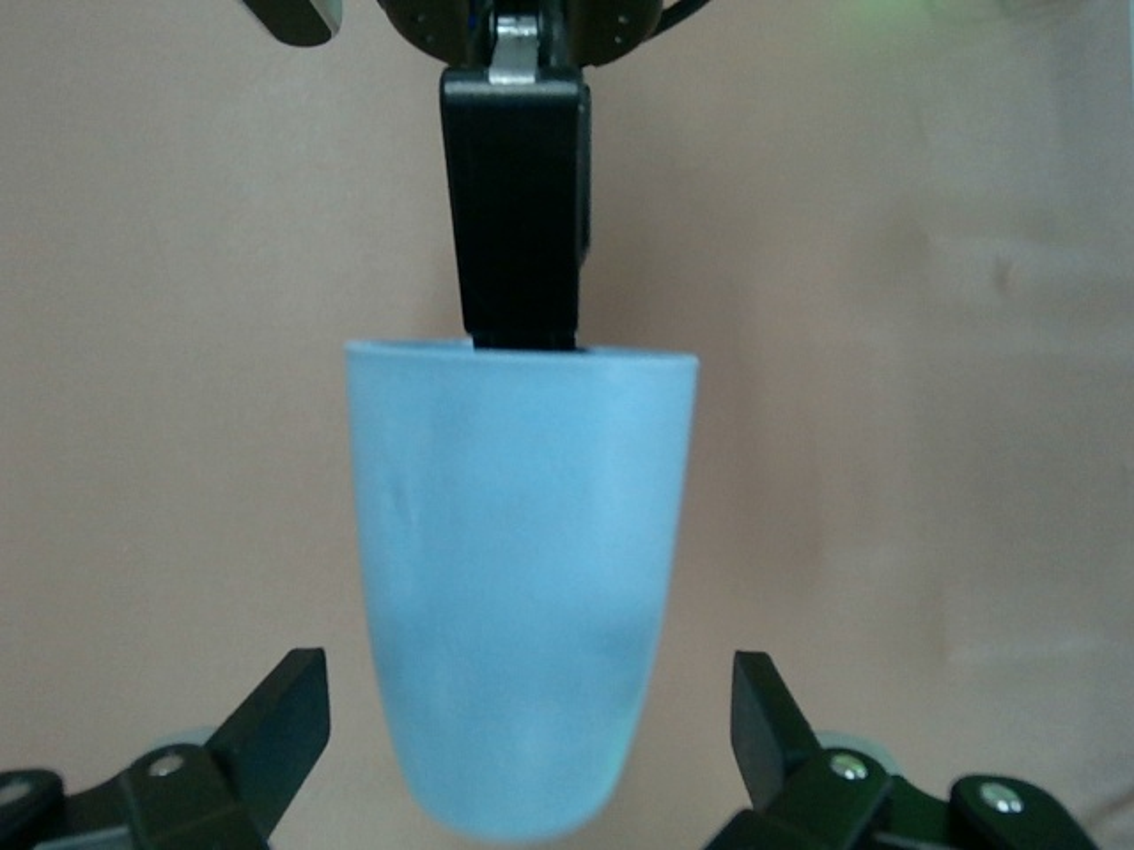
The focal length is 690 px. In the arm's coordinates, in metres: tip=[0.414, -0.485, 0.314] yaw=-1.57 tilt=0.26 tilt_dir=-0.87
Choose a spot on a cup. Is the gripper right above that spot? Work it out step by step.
Cup: at (521, 473)
Spot straight below the gripper: (529, 692)
Error right in the image ≈ -0.005 m
Error up in the image ≈ 0.052 m
Image right, in the arm's axes = (cos(yaw), sin(yaw)) = (cos(-1.57), sin(-1.57)) = (0.001, -1.000)
Image up, in the arm's axes = (-sin(yaw), cos(yaw)) = (1.000, 0.001)
Move = error right · image right + error up · image up = -0.005 · (0.001, -1.000) + 0.052 · (1.000, 0.001) = (0.052, 0.005) m
Target = tip + move = (0.414, -0.485) + (0.052, 0.005) = (0.466, -0.480) m
Distance to move = √(0.052² + 0.005²) = 0.052 m
Lined up (within 0.02 m)? 0.052 ≥ 0.02, so no
